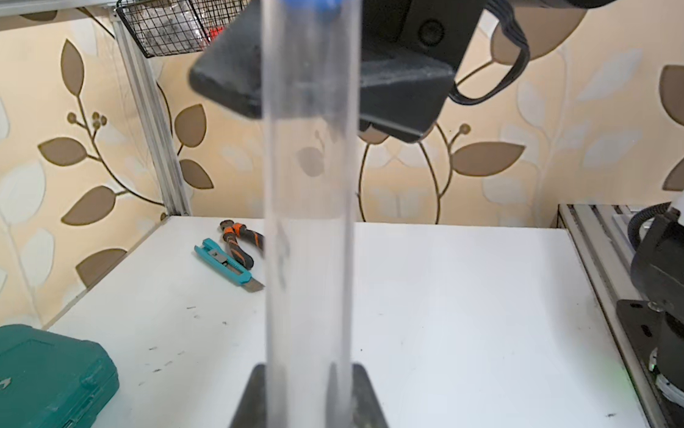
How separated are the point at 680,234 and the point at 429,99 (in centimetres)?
33.1

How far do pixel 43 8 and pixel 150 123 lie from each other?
268 millimetres

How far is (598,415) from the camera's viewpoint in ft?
1.321

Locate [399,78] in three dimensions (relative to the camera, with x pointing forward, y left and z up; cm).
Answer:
(10.8, -1.5, 3.5)

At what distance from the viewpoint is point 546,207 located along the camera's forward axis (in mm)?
695

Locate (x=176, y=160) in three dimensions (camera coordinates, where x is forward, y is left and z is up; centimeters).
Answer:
(82.6, 35.0, 10.6)

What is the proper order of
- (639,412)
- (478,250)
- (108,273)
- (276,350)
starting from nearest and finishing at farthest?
(276,350), (639,412), (478,250), (108,273)

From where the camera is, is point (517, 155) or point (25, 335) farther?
point (517, 155)

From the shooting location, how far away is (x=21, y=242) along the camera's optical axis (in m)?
0.559

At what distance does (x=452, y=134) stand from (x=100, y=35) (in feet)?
2.069

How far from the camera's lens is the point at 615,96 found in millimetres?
593

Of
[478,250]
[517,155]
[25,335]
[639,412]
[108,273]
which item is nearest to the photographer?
[639,412]

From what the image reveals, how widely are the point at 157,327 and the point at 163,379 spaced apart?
3.53 inches

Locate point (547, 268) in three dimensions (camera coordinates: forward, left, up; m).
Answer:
(0.566, -0.261, -0.061)

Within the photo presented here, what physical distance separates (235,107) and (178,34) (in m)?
0.535

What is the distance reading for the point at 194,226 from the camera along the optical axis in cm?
76.4

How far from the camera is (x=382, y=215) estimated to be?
0.772m

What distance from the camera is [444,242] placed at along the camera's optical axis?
0.635 m

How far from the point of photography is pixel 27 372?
1.413 feet

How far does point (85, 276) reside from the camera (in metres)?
0.666

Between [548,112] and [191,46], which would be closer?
[191,46]

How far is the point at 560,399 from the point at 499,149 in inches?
14.17

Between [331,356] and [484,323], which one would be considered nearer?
[331,356]
